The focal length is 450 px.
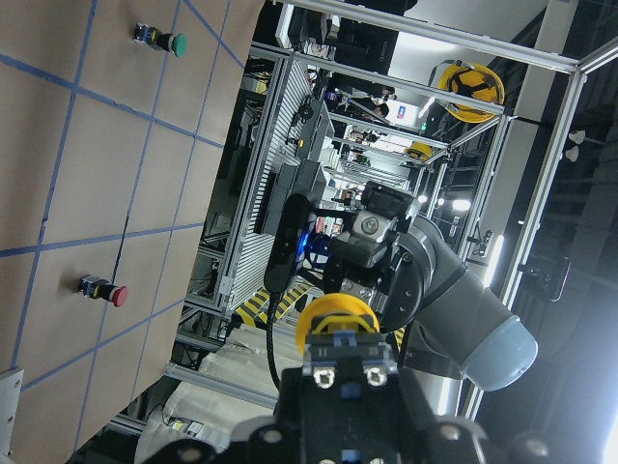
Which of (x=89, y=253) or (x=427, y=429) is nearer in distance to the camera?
(x=427, y=429)

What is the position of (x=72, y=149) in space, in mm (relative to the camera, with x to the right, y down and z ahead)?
(-361, -123, 669)

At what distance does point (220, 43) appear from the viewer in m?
1.08

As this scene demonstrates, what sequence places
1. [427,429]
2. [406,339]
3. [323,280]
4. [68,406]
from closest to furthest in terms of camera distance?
[427,429]
[323,280]
[406,339]
[68,406]

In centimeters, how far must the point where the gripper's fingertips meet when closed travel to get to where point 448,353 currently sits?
29.5

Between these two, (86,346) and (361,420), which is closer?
(361,420)

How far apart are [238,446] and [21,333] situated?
714mm

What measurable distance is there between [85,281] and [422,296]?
687 millimetres

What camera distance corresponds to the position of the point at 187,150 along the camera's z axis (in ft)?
3.54

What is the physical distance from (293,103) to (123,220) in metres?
1.24

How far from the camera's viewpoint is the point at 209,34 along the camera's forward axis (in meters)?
1.01

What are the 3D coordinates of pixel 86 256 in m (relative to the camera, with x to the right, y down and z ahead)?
(-0.401, 0.045, 0.788)

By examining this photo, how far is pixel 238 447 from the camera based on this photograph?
114mm

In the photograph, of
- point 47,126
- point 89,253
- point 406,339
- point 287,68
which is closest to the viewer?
point 406,339

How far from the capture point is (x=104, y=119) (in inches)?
28.46

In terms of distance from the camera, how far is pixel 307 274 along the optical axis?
1.107 ft

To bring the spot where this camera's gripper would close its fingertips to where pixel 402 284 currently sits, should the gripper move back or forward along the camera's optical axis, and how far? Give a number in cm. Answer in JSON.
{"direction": "forward", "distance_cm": 13.8}

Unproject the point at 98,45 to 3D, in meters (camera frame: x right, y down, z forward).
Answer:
(-0.317, -0.273, 0.655)

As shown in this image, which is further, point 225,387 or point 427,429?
point 225,387

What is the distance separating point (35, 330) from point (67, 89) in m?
0.38

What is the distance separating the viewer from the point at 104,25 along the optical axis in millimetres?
657

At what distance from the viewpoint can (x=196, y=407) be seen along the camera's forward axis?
154.7 cm

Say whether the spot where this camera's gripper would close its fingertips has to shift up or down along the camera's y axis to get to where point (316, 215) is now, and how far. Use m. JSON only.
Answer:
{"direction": "up", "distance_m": 0.071}

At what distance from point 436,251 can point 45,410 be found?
77.4 cm

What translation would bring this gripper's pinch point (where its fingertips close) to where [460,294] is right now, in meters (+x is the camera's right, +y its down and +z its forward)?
(0.124, 0.000, 0.254)

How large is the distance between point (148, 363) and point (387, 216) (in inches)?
46.83

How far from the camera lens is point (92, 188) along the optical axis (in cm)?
74.6
